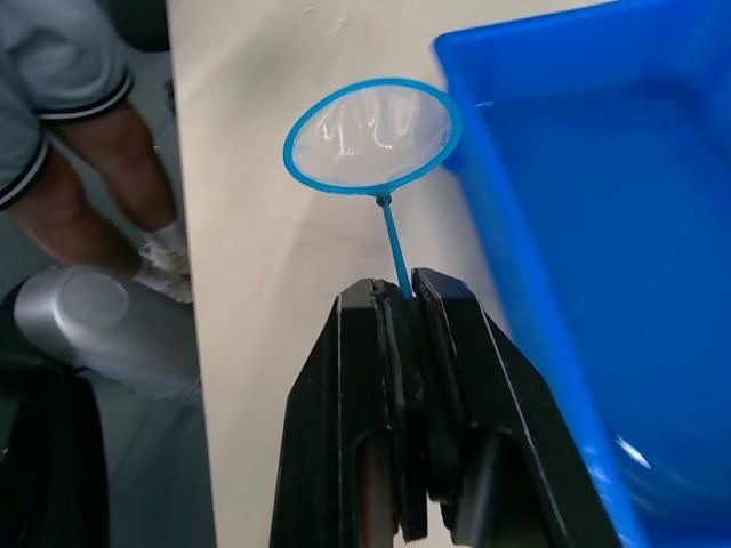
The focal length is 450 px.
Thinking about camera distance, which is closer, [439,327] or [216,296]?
[439,327]

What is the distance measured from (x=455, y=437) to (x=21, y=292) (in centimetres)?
43.7

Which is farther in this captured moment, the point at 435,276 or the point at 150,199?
the point at 150,199

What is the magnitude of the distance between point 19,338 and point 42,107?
0.458m

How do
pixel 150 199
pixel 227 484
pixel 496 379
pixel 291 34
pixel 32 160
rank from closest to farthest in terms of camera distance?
pixel 496 379 → pixel 227 484 → pixel 291 34 → pixel 32 160 → pixel 150 199

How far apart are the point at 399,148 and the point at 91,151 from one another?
31.39 inches

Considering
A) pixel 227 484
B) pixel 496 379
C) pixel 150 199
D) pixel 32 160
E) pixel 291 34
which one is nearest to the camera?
pixel 496 379

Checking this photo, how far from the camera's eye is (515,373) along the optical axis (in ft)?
0.209

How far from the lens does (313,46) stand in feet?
1.384

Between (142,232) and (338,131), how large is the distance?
88.5 centimetres

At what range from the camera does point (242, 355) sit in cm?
25.9

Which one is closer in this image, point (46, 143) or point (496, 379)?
point (496, 379)

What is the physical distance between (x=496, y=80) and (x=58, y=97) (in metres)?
0.662

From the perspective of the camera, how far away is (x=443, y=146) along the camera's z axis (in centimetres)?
17.9

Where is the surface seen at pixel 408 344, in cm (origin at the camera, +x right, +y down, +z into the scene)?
(0.7, 1.1, 7.0)

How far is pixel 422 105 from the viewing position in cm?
19.3

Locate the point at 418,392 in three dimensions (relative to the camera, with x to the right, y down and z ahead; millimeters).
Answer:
(8, 17, 64)

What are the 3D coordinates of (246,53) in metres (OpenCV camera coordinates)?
(-0.115, -0.209, 0.428)

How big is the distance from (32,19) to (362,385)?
2.324 ft

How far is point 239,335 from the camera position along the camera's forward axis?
26.6 cm

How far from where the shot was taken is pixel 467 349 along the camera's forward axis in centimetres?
6.5

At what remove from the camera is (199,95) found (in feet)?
1.311

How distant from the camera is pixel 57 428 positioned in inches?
13.49
